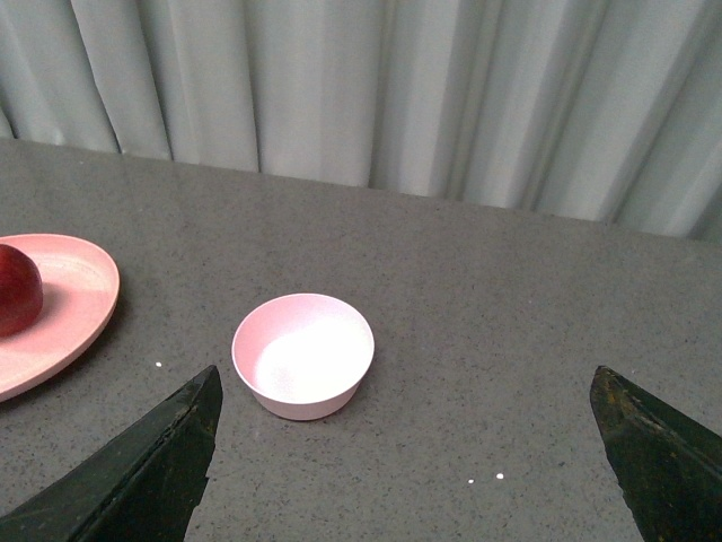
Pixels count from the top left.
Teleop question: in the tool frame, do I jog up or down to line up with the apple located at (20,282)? Go down.
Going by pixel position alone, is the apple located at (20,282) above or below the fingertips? The apple located at (20,282) appears above the fingertips in the photo.
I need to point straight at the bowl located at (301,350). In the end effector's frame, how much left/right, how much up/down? Go 67 mm to the left and 210 mm down.
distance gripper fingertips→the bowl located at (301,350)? Distance is 345 mm.
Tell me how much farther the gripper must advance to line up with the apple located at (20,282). Approximately 271 mm.
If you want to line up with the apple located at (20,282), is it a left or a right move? Looks like left.
